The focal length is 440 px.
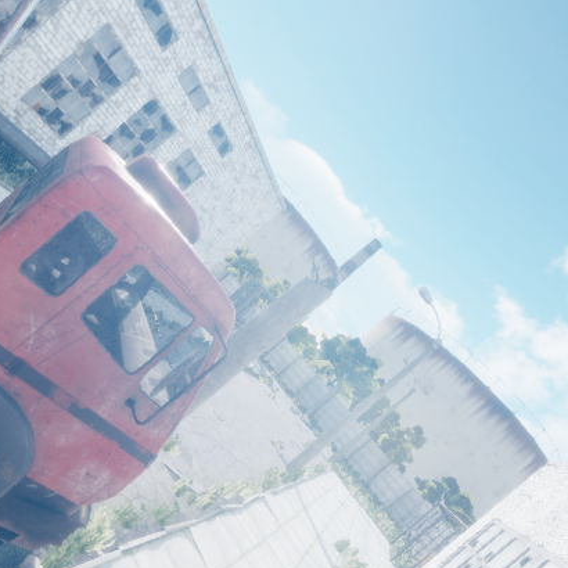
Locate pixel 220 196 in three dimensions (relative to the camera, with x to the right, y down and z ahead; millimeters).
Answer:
(-4834, -6513, 32550)

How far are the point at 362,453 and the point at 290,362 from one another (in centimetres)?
1240

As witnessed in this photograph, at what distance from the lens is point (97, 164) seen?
118 inches

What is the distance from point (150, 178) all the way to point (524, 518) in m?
14.3

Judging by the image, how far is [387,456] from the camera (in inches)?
1971

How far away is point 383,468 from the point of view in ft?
154

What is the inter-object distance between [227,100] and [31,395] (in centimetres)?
2623

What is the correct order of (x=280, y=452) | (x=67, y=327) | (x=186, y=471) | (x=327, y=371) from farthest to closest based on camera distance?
(x=327, y=371) → (x=280, y=452) → (x=186, y=471) → (x=67, y=327)

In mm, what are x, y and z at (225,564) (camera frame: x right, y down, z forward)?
(-1219, 5607, 8742)

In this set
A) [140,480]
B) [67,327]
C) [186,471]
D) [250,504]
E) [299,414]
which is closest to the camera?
[67,327]

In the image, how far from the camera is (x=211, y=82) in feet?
81.3

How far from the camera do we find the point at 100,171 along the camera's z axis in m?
2.96

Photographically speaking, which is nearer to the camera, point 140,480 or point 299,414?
point 140,480

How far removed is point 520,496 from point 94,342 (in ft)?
53.5

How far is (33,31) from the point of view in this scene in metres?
17.1

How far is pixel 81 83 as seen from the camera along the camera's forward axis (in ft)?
120

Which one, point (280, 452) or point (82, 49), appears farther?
point (82, 49)

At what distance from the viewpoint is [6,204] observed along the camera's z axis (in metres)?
4.20

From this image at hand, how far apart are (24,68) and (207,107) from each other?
10.4 m

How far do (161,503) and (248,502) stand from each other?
4.71 meters

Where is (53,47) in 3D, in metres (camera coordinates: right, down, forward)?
(-9.85, -10.03, 17.91)

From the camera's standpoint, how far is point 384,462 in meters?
47.2

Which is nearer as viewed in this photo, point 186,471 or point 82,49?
point 186,471
